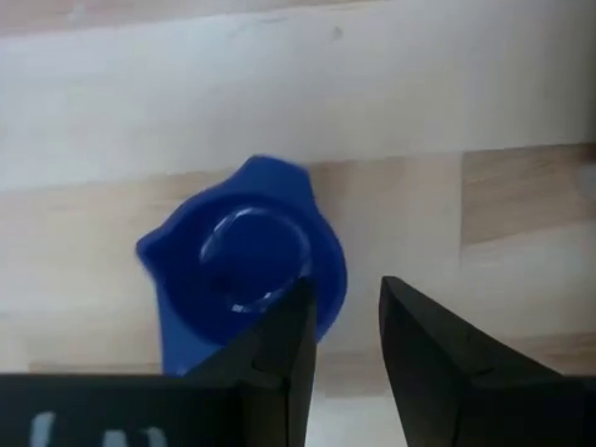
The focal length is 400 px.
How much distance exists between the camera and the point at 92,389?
0.033 meters

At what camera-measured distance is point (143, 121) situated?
114 mm

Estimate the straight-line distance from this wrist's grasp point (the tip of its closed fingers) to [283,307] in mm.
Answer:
31

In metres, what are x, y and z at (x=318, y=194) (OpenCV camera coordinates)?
(0.006, -0.009, 0.120)

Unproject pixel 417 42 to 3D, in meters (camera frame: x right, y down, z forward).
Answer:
(0.032, -0.048, 0.105)

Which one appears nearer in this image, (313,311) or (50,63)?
(313,311)

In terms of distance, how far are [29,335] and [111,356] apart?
0.028 m

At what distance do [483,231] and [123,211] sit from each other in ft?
0.360

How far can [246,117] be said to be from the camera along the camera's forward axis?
113 millimetres

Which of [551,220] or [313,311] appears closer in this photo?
[313,311]

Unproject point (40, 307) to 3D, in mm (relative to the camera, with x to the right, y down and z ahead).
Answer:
(-85, 28, 132)

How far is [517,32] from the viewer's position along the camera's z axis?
104mm

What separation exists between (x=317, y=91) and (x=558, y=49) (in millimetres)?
66

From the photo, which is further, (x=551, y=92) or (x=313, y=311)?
(x=551, y=92)

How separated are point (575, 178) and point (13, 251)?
173 millimetres

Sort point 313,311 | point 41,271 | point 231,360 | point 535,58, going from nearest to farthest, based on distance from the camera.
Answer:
1. point 231,360
2. point 313,311
3. point 535,58
4. point 41,271

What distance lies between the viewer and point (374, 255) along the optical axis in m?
0.123

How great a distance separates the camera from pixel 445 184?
11.6 cm

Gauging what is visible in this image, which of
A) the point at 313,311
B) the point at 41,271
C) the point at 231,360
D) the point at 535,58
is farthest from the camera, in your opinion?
the point at 41,271

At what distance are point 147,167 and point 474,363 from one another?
0.099 m

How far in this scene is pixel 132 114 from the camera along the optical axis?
114 millimetres

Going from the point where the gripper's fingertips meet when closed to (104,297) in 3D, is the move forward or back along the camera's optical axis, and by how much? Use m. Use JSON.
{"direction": "forward", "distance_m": 0.022}

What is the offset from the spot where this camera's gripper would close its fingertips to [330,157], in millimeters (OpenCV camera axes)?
(-4, -38, 7)

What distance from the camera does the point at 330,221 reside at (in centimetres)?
12.2

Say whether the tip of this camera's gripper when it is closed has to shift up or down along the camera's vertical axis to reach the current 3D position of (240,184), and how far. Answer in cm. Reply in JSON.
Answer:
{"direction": "up", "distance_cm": 3.0}

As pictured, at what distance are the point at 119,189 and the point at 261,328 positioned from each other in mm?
72

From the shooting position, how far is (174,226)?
0.350ft
